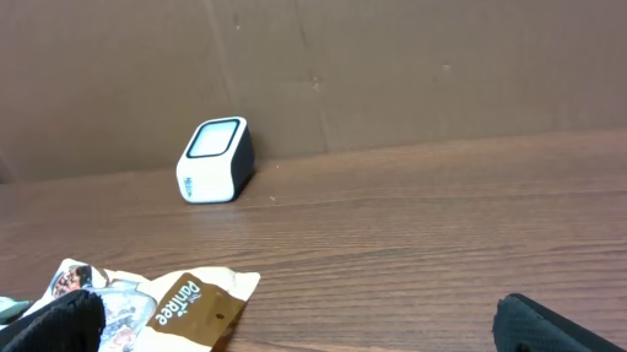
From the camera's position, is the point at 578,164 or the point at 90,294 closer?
the point at 90,294

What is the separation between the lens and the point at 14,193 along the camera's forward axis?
32.03 inches

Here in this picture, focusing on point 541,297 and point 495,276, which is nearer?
point 541,297

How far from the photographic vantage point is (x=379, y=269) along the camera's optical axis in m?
0.382

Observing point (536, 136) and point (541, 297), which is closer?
point (541, 297)

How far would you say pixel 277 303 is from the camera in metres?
0.369

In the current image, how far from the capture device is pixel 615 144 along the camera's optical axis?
49.5cm

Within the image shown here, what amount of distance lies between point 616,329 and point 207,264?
14.51 inches

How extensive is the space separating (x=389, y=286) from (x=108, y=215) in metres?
0.467

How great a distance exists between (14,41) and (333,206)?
2.288 ft

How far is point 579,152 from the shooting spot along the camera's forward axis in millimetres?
494

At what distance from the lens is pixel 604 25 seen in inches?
19.13

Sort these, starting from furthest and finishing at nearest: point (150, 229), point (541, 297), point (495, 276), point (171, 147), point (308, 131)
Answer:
point (171, 147) → point (308, 131) → point (150, 229) → point (495, 276) → point (541, 297)

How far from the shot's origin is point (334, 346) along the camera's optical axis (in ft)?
1.031

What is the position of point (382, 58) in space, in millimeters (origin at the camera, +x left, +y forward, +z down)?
(-98, 569, -169)

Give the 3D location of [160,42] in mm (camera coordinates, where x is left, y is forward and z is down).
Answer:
(254, 647, -222)

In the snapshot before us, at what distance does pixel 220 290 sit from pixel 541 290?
0.273 metres

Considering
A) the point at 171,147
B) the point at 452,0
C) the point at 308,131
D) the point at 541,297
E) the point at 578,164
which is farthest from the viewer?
the point at 171,147

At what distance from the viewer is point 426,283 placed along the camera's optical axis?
353 millimetres

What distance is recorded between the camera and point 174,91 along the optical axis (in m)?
0.686

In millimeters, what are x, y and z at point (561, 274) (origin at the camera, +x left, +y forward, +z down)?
(-204, 331, 81)

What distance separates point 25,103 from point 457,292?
0.887 m

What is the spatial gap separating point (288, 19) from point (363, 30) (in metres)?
0.111
